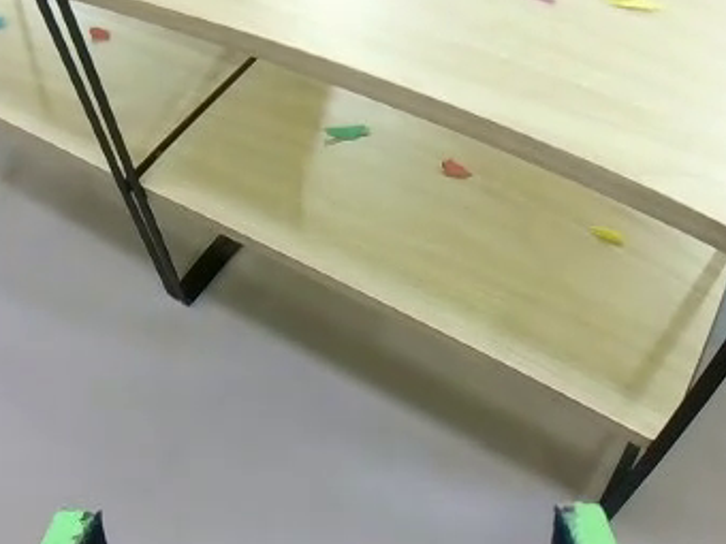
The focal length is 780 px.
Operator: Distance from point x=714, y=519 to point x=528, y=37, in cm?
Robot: 38.4 cm
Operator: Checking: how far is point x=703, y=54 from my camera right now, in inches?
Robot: 12.1 in
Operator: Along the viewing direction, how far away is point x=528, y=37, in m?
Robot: 0.315 m
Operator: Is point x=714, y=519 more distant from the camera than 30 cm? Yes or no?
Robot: yes
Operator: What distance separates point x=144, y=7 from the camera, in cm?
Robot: 35.2 cm
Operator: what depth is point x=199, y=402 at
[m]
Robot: 0.572 m
